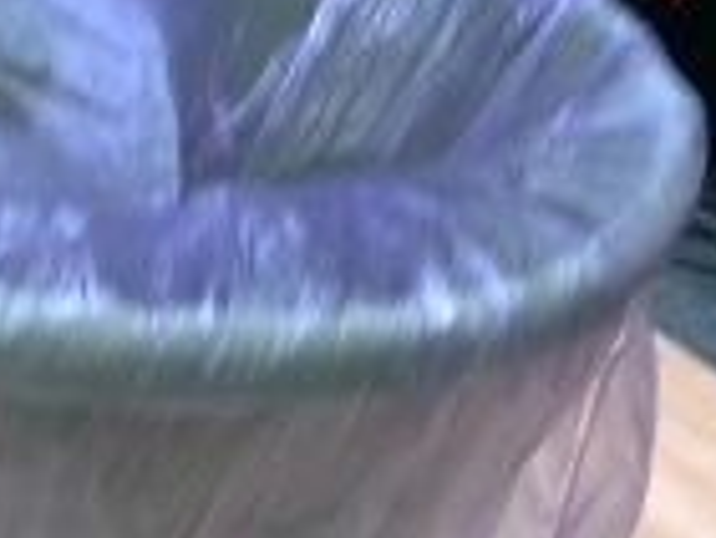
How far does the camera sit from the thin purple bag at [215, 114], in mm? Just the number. 263
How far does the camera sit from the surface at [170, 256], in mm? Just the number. 136
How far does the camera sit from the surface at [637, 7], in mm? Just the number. 2050
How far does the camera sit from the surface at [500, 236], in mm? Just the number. 159
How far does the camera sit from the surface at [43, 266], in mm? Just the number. 125
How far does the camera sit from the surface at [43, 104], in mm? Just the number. 207
